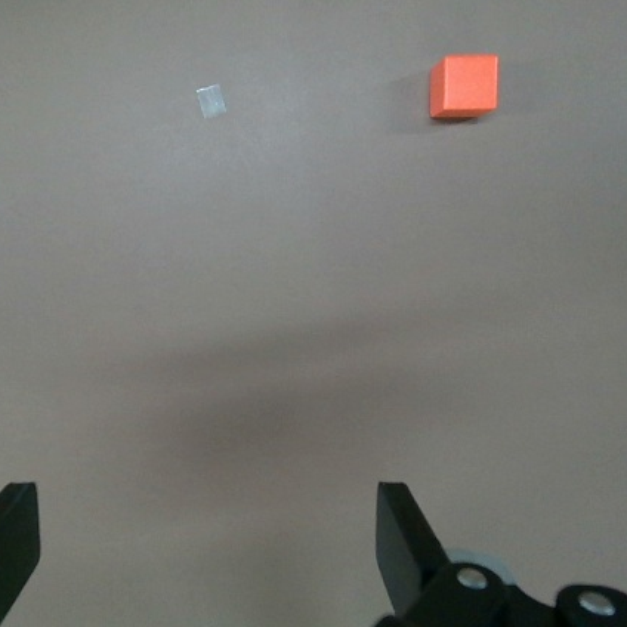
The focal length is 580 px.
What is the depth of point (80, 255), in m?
0.609
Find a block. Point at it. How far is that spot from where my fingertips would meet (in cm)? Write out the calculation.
Where the fingertips would meet: pixel (209, 495), depth ≈ 16.4 cm
Block: pixel (463, 79), depth ≈ 52.6 cm
Forward = object depth - fingertip depth = 52.6 - 16.4 = 36.2 cm
Right of the fingertips ≈ 21.2 cm
Down from the fingertips ≈ -24.6 cm
Straight-line distance = √(forward² + right² + down²) = √(36.2² + 21.2² + (-24.6)²) = 48.6 cm
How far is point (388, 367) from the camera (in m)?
0.609
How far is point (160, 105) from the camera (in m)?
0.586
